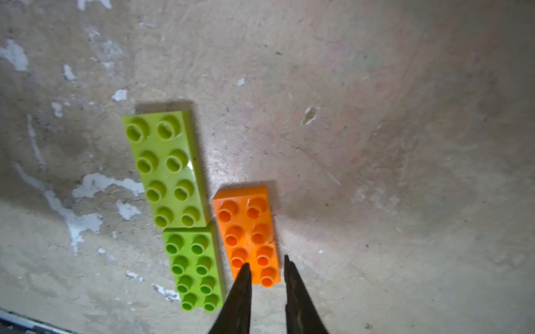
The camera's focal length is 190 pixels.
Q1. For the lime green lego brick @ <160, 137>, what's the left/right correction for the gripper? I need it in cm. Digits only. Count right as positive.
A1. -5

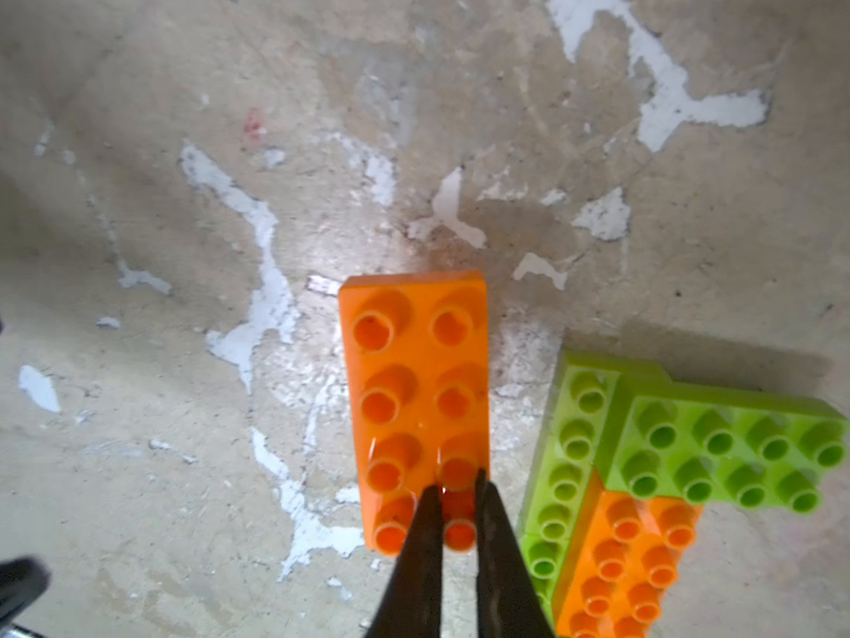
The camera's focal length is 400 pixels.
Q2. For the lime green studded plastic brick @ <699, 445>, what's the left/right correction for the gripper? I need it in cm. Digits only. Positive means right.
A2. +7

